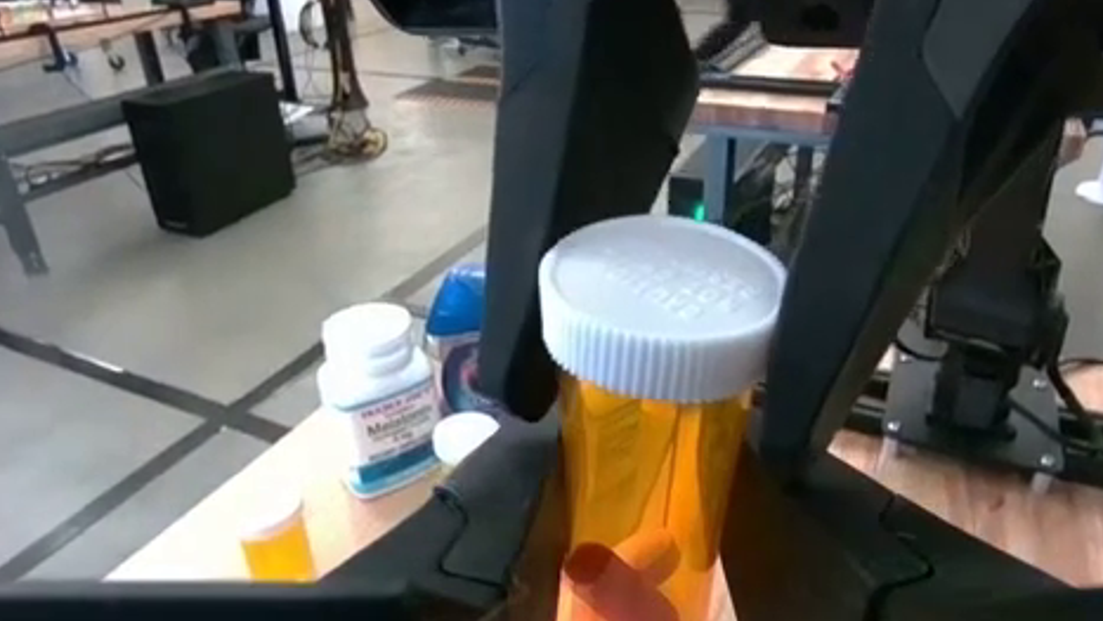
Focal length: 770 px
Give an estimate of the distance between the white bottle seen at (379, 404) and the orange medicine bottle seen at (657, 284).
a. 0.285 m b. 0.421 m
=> a. 0.285 m
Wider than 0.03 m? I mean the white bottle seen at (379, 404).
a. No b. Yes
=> b. Yes
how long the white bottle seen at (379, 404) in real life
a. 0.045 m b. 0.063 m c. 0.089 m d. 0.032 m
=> c. 0.089 m
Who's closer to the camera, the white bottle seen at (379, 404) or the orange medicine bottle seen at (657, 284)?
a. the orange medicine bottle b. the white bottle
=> a. the orange medicine bottle
